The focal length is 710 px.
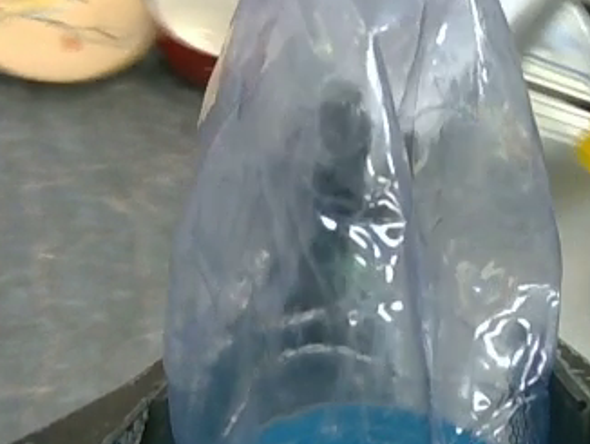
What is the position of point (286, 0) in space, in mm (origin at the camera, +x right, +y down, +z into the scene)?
(-1, -27, 89)

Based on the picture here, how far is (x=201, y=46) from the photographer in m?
0.703

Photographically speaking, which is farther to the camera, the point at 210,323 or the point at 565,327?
the point at 565,327

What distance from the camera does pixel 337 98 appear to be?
0.278 feet

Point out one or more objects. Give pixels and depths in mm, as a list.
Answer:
- bottle [362, 357]: 83 mm

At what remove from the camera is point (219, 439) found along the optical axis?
0.299ft

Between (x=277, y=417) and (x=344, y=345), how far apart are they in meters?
0.012

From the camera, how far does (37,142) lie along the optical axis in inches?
22.96

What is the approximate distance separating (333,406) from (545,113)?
0.900 m

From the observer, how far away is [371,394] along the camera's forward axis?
0.272 ft

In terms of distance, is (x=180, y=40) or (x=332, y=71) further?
(x=180, y=40)

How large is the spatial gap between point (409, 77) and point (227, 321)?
37 mm

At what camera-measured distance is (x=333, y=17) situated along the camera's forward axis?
0.086 metres

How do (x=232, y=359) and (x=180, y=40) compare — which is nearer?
(x=232, y=359)

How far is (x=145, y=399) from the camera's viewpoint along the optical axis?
9.8 cm

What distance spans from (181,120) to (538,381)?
1.928ft

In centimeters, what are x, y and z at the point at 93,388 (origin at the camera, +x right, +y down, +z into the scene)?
(-12.8, 10.7, 46.7)

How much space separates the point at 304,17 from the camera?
8.7 cm
